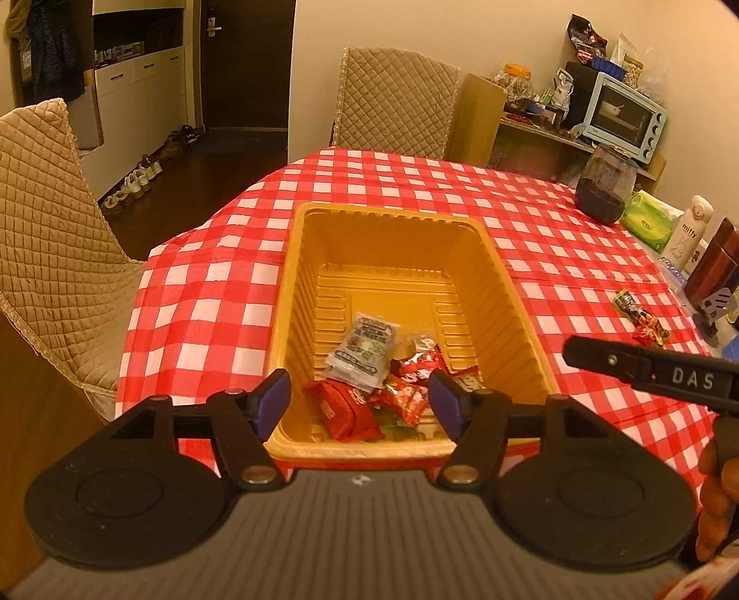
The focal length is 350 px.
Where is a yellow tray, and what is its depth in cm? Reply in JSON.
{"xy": [418, 220], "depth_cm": 38.0}
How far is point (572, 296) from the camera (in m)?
0.416
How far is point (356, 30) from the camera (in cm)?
109.4
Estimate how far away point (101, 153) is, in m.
1.543
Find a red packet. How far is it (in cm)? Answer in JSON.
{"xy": [344, 408], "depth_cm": 24.2}
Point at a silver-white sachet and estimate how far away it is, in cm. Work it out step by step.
Pixel: (364, 348)
Opposite edges: (341, 342), (389, 361)
Span in the image = √((389 − 341)² + (361 − 342)²) = 52 px
True span ≈ 4.2 cm
Depth = focal length × true span / span in the image = 350 × 4.2 / 52 = 28.3 cm
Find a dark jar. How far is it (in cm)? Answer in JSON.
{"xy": [605, 184], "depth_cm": 56.7}
